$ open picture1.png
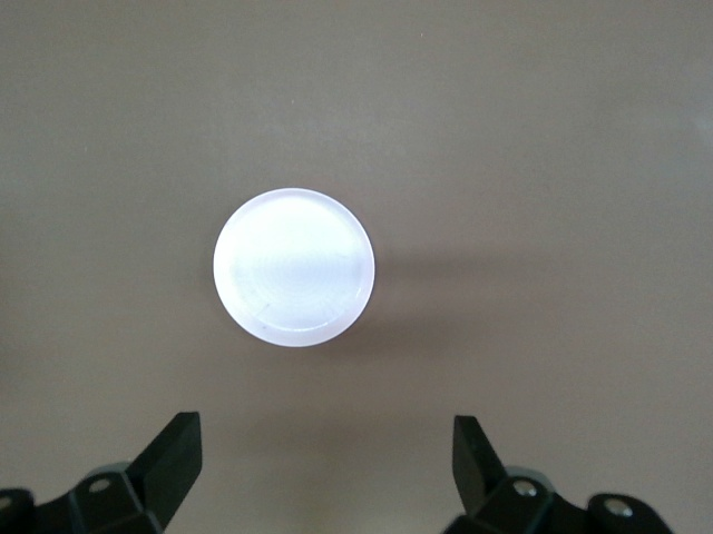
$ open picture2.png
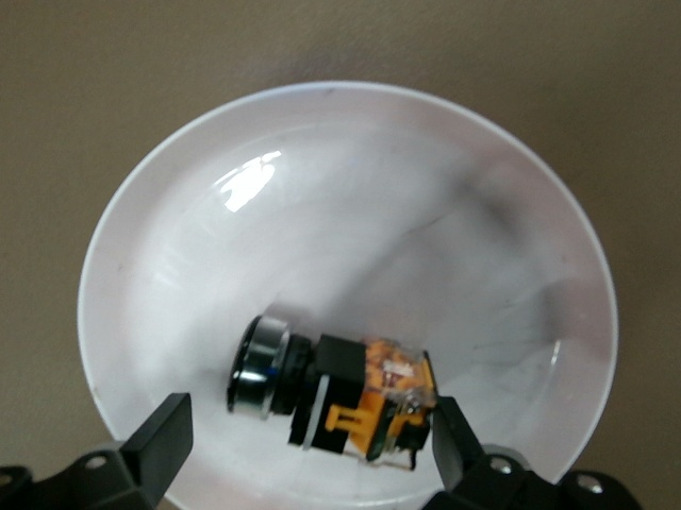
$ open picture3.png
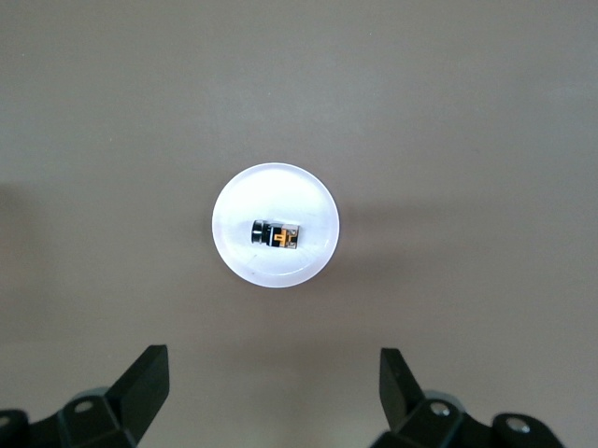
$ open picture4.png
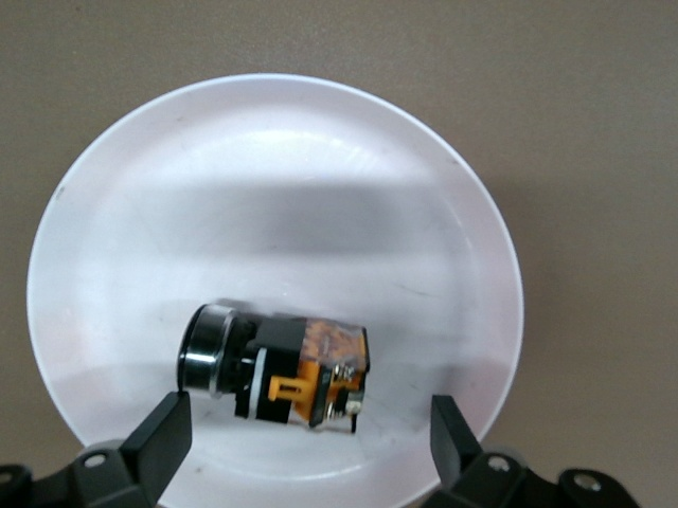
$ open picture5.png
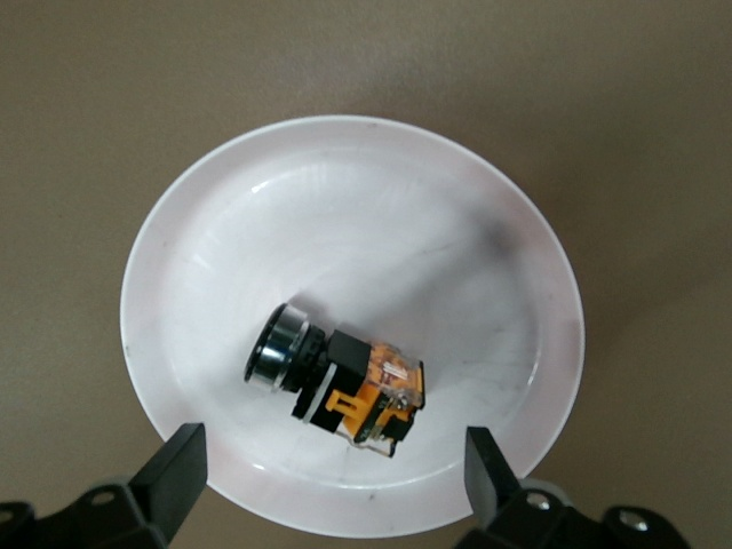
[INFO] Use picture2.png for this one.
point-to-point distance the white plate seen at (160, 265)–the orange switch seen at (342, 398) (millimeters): 84
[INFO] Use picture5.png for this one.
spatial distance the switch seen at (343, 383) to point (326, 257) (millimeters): 52
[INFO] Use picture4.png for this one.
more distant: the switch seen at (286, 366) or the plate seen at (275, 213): plate
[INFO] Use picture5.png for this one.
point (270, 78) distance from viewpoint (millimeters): 166
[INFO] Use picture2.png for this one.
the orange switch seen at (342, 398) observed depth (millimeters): 129
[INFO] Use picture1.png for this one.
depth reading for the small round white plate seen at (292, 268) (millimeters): 515
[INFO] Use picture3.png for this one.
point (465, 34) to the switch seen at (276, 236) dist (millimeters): 382
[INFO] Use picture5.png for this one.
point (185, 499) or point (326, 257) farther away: point (326, 257)
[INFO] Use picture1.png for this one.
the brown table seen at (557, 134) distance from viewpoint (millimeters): 496
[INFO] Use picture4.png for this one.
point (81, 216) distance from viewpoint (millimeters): 150
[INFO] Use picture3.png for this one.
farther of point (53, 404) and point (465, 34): point (53, 404)
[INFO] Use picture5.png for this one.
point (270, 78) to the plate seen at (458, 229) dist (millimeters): 92
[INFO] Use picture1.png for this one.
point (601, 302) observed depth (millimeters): 529
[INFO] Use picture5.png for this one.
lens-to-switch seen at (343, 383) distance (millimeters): 163
